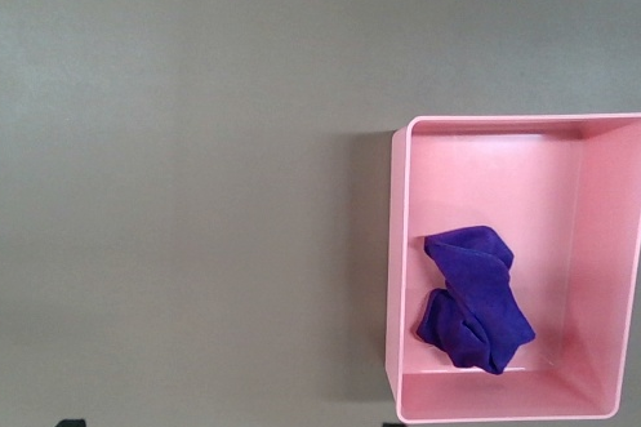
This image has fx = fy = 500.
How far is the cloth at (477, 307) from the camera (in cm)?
58.1
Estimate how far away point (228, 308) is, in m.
0.608
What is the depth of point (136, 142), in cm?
56.8
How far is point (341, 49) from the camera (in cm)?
54.9
